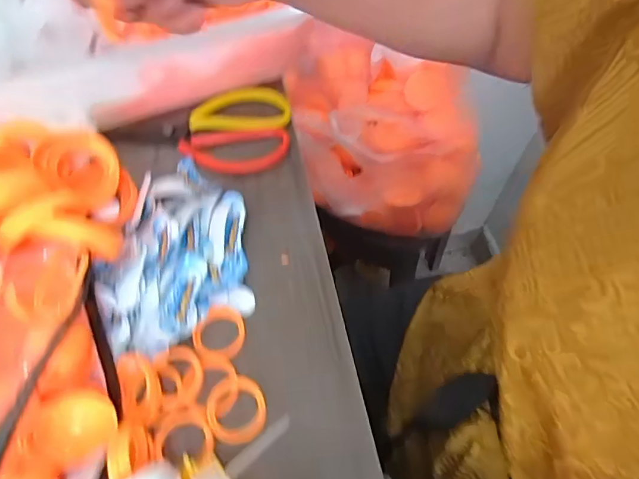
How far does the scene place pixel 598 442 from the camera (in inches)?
7.06

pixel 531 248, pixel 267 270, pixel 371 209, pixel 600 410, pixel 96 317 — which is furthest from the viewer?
pixel 371 209

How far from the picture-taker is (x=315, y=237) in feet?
1.131

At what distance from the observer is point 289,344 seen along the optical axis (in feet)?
1.008

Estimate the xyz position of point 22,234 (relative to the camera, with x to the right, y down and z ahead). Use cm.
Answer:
(-18.7, -0.4, 28.1)

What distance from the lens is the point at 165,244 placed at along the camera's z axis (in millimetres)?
317

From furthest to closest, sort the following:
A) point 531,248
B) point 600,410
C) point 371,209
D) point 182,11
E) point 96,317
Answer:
point 371,209 → point 96,317 → point 182,11 → point 531,248 → point 600,410

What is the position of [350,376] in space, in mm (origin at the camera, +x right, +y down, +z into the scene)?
(21, 92, 300)

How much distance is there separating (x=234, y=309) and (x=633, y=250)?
9.16 inches

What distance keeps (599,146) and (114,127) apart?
1.198ft

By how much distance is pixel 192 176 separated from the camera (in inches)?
14.18

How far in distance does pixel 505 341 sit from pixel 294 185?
0.676ft

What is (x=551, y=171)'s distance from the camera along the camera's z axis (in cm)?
21.5

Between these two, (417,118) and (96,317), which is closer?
(96,317)

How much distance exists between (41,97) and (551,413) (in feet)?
1.303

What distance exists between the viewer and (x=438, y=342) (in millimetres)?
368

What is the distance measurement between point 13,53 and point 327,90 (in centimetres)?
40.5

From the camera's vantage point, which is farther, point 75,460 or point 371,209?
point 371,209

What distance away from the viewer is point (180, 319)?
0.959 feet

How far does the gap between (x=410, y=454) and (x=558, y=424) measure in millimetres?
188

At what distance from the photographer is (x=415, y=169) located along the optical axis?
1.927 ft

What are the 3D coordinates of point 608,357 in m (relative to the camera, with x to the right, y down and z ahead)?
(0.114, 0.046, 0.174)
